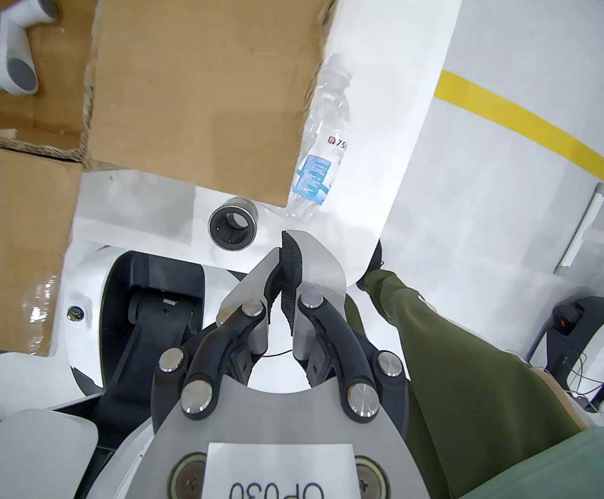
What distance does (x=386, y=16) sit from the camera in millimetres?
236

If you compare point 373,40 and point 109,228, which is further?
point 109,228

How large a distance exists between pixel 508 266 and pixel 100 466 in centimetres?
161.7

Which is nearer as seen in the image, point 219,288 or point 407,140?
point 407,140

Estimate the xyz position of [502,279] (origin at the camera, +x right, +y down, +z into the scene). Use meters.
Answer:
(1.128, 0.168, 1.081)

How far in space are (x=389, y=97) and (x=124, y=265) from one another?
74.2cm

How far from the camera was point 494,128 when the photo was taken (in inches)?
33.27

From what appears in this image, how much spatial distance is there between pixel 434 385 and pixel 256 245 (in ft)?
1.447

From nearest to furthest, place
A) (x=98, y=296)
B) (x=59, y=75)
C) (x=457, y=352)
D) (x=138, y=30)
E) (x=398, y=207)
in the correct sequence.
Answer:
1. (x=138, y=30)
2. (x=59, y=75)
3. (x=457, y=352)
4. (x=98, y=296)
5. (x=398, y=207)

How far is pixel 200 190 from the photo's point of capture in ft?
0.952

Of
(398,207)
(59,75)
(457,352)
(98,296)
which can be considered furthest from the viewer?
(398,207)

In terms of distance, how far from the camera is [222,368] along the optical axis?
0.069 meters

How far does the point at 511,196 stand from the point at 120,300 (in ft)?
5.312

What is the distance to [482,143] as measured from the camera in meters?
0.862

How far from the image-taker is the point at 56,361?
1098 millimetres

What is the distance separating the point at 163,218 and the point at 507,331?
5.860 feet

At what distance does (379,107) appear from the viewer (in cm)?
26.8

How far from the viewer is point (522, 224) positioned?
991 millimetres

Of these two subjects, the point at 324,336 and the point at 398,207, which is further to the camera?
the point at 398,207

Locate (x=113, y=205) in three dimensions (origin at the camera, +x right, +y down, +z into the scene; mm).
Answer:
(-222, -54, 290)

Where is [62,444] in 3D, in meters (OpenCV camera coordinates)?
(-0.318, 0.282, 0.294)

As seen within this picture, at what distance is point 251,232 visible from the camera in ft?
0.805

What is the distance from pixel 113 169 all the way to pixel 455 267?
1291 mm
